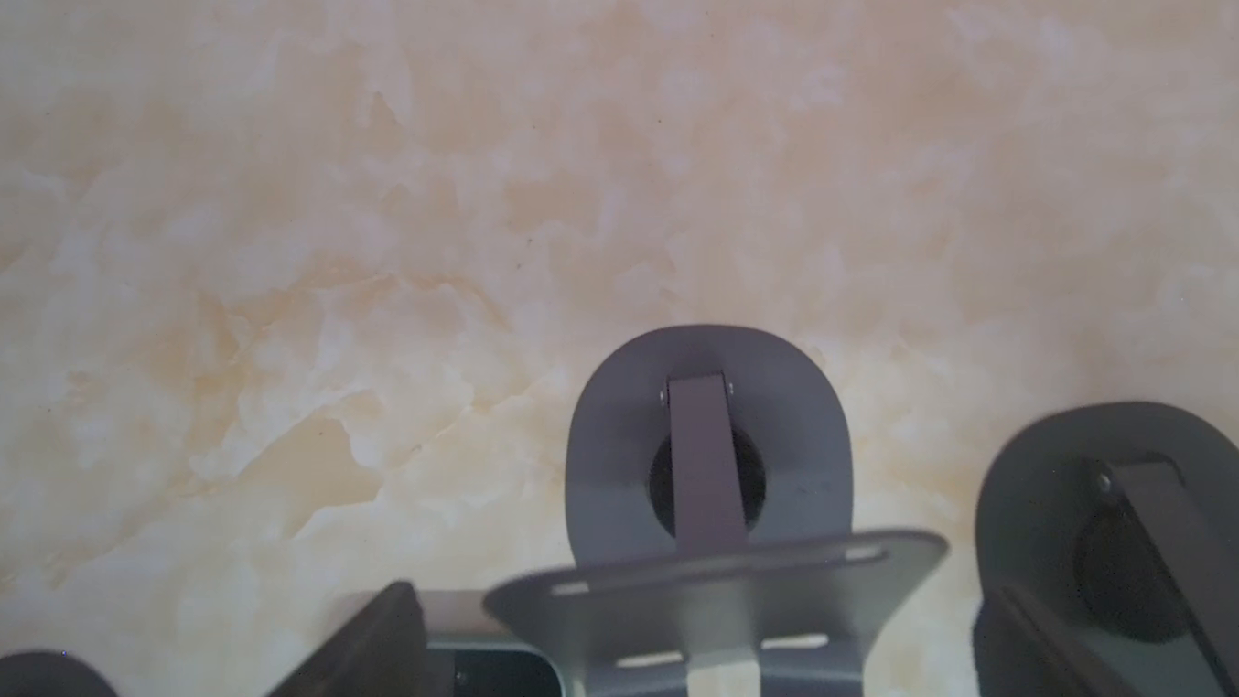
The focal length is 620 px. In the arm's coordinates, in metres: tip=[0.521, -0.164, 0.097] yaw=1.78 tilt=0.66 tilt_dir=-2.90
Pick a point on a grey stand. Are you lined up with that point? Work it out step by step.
Grey stand: at (681, 609)
Where the gripper would land, going straight down: (693, 623)
Gap right in the image ≈ -0.002 m
Gap up in the image ≈ 0.005 m
Image right, in the arm's axes = (cos(yaw), sin(yaw)) = (cos(1.78), sin(1.78)) = (-0.208, 0.978)
Image up, in the arm's axes = (-sin(yaw), cos(yaw)) = (-0.978, -0.208)
Move = gap right * image right + gap up * image up = -0.002 * (-0.208, 0.978) + 0.005 * (-0.978, -0.208) = (-0.004, -0.003) m
New position = tip + move = (0.521, -0.164) + (-0.004, -0.003) = (0.517, -0.167) m
Distance to move = sqrt((-0.004)^2 + (-0.003)^2) = 0.005 m
Lined up (within 0.02 m)? 0.005 < 0.02, so yes
